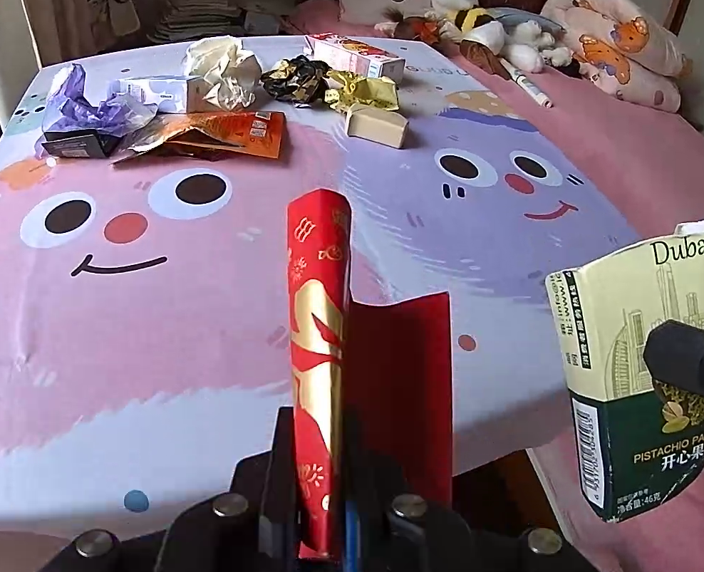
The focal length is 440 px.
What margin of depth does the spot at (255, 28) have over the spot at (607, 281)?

98.5 cm

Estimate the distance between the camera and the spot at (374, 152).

40.5 cm

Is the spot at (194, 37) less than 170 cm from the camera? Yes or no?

yes

